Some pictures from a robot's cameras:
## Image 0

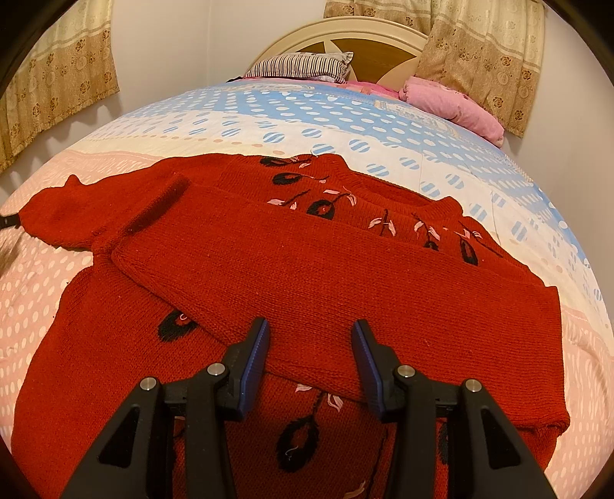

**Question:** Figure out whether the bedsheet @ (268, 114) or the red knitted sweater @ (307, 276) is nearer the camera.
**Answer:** red knitted sweater

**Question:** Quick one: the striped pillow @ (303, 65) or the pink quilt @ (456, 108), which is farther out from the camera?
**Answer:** striped pillow

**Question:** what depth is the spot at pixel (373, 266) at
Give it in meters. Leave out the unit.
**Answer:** 0.143

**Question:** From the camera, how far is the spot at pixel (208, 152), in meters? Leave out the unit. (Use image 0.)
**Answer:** 0.255

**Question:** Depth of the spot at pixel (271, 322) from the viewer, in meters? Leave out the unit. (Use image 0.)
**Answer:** 0.113

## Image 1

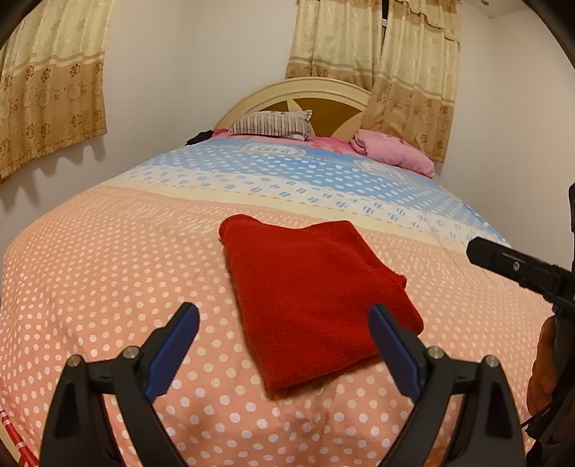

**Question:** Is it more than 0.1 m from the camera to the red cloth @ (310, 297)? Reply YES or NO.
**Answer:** YES.

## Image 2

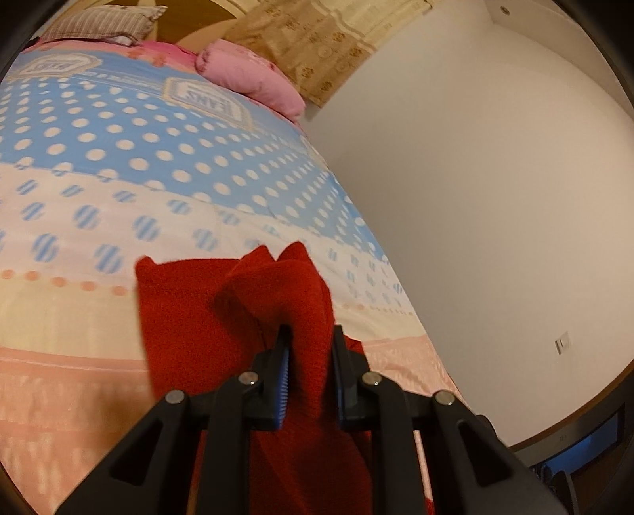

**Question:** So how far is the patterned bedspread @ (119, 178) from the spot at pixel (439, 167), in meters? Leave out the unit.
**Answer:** 1.337

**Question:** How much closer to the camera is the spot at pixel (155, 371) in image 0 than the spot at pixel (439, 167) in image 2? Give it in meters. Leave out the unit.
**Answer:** 0.983

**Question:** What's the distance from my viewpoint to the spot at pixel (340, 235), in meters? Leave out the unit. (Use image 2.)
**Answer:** 0.532

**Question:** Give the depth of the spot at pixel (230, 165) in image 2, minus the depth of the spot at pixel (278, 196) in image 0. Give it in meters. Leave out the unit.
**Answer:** 0.224

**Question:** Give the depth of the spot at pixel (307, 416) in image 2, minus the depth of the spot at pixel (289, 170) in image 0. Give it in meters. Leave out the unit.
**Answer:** -0.136

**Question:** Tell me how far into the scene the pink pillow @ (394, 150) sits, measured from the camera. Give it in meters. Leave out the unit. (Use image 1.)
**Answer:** 1.287

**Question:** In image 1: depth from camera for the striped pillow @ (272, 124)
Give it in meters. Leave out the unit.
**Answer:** 1.490

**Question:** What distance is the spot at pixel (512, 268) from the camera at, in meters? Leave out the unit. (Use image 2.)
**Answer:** 0.840

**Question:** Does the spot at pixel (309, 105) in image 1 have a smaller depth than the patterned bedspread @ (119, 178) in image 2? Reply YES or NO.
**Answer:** NO.

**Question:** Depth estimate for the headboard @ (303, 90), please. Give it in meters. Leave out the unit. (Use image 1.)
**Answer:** 1.576

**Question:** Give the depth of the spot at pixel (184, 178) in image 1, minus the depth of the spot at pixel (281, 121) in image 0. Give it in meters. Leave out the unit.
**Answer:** 0.241

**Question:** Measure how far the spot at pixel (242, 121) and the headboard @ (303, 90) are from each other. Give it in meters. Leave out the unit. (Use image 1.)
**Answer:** 0.576

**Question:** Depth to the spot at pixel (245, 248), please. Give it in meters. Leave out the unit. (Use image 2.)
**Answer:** 0.297

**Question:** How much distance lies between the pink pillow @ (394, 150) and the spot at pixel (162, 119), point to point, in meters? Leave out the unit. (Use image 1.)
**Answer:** 1.873

